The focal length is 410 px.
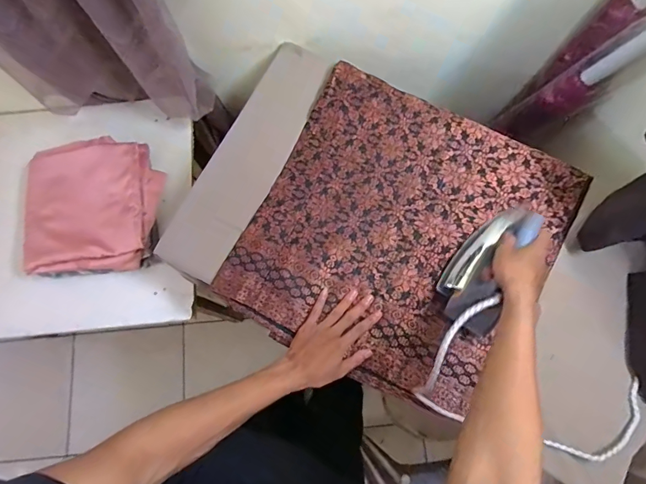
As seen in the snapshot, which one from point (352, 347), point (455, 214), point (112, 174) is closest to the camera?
point (352, 347)

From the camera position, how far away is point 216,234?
0.685 meters

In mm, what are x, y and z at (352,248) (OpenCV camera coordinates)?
(48, 10, 666)

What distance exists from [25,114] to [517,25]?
104.3 centimetres

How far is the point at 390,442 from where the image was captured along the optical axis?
132.9 cm

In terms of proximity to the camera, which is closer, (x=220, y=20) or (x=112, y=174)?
(x=220, y=20)

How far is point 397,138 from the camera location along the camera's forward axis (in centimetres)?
71.3

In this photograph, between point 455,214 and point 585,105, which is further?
point 585,105

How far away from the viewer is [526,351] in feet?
1.401

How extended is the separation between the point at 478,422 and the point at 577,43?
31.08 inches

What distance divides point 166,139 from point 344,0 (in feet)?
1.563

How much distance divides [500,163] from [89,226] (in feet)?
2.488

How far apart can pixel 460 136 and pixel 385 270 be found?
10.76 inches

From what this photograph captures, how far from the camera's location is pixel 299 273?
0.656m

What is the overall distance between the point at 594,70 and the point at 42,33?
0.983 meters

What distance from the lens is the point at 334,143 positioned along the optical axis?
2.339ft

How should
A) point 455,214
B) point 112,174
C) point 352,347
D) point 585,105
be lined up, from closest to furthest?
point 352,347
point 455,214
point 112,174
point 585,105

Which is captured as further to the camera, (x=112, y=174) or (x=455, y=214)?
(x=112, y=174)

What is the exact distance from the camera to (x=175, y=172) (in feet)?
3.031

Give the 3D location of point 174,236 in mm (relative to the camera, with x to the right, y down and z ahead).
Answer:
(-248, -10, 669)

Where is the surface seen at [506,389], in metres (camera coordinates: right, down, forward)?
(0.178, 0.143, 0.404)

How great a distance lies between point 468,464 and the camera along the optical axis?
36.5 centimetres

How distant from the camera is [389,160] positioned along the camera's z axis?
70.7 cm
